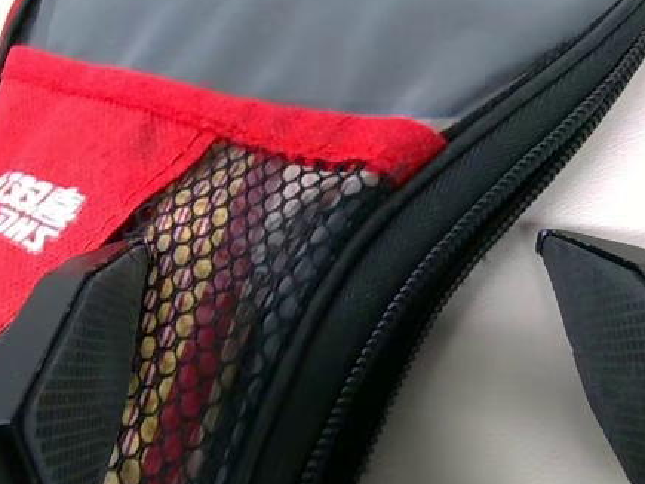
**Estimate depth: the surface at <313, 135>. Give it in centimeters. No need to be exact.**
Around 10 cm.

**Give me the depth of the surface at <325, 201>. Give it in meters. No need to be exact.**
It's roughly 0.09 m from the lens.

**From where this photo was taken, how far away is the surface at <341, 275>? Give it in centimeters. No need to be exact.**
Roughly 9 cm from the viewpoint.

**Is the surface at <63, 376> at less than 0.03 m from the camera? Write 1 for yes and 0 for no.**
0

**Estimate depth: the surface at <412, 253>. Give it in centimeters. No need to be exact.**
Its depth is about 9 cm.

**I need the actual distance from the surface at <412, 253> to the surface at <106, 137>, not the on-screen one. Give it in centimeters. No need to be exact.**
roughly 8 cm

